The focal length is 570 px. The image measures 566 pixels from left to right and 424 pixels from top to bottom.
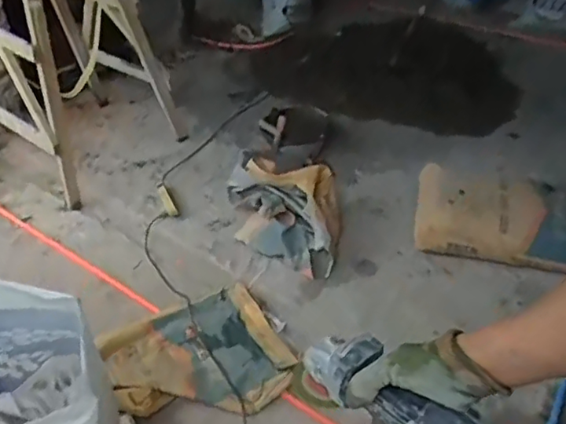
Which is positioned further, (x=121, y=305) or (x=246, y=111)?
(x=246, y=111)

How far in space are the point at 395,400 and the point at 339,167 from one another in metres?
1.792

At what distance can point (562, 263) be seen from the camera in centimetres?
197.6

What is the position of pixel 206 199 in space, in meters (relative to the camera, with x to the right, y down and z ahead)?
(-0.294, -0.050, 2.179)

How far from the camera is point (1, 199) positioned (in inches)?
90.10

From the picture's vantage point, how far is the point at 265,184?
1949 millimetres

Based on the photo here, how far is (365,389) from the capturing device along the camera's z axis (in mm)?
598

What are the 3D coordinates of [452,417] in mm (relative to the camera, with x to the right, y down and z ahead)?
(163, 198, 547)

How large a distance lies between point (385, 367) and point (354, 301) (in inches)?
49.76

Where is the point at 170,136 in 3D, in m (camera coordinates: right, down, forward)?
(-0.459, -0.311, 2.329)

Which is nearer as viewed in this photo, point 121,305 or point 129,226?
point 121,305

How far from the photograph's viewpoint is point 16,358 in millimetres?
1227

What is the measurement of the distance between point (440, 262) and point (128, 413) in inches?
43.97

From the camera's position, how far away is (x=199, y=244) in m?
1.989

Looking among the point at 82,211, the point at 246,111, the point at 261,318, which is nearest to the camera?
the point at 261,318

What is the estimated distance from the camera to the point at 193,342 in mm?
1673

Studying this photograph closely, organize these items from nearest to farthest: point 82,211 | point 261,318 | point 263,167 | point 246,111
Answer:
point 261,318 → point 263,167 → point 82,211 → point 246,111

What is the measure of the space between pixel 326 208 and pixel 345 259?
0.185m

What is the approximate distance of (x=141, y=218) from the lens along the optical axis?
2096 millimetres

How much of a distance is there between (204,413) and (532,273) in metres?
1.218

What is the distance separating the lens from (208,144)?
96.64 inches

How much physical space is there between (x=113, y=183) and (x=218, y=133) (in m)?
0.504

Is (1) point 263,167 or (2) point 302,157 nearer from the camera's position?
(1) point 263,167
